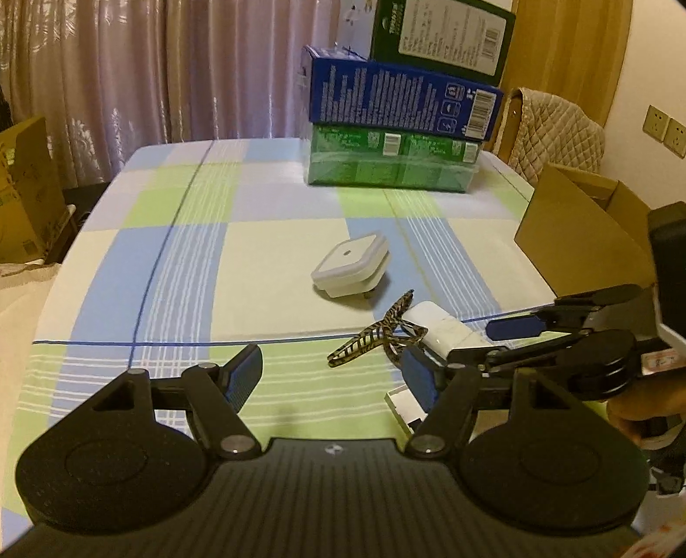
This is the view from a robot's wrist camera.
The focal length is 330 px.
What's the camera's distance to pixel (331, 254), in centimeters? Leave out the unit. 31.4
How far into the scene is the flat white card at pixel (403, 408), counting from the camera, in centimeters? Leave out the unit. 22.5
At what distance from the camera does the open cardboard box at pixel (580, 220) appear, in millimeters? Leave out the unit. 296
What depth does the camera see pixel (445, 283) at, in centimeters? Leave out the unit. 34.2
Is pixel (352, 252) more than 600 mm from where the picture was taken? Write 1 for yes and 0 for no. 0
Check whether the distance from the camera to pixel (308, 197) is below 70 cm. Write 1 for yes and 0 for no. 1
